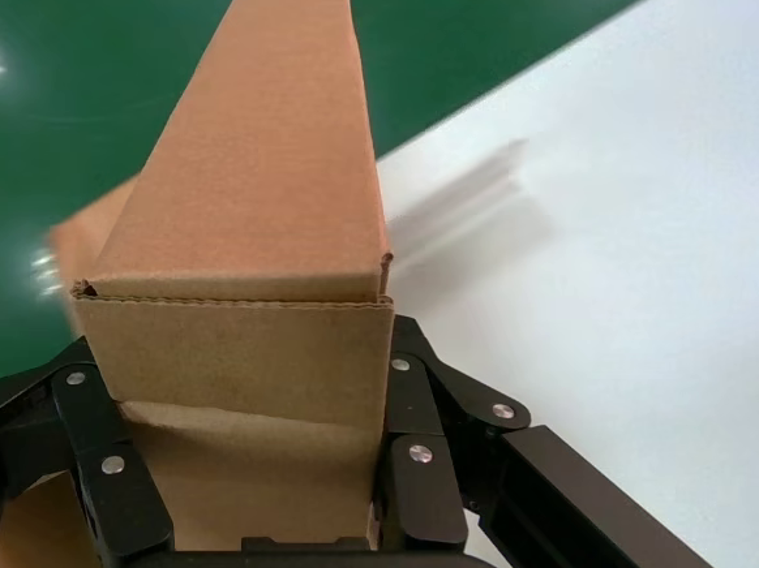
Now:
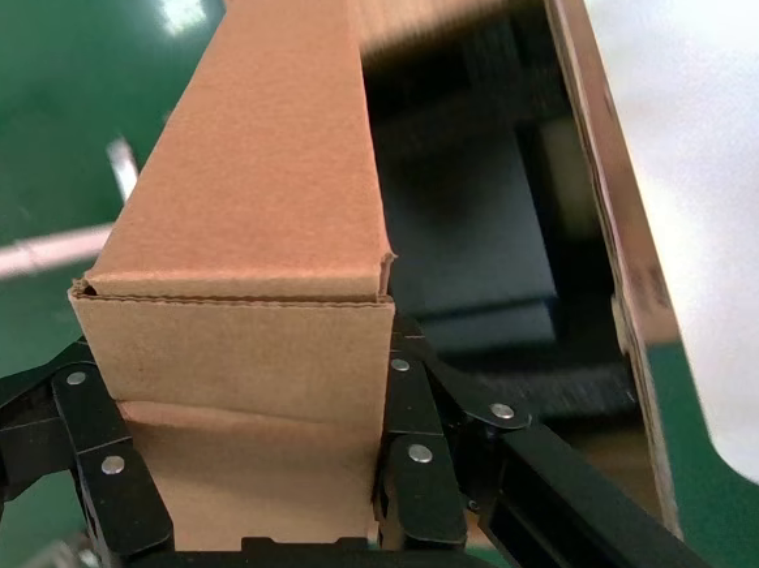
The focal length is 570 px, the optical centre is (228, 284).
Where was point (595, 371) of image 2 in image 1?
out of view
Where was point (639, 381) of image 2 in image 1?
out of view
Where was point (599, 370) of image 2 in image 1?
out of view
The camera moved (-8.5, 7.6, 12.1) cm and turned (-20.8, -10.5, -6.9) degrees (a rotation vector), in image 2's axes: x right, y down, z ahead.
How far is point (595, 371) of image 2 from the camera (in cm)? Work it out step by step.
In image 1: out of view, so can't triangulate
Depth by eye ≈ 50.3 cm
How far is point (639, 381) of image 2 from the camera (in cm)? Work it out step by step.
In image 1: out of view, so can't triangulate
Depth by eye ≈ 49.2 cm
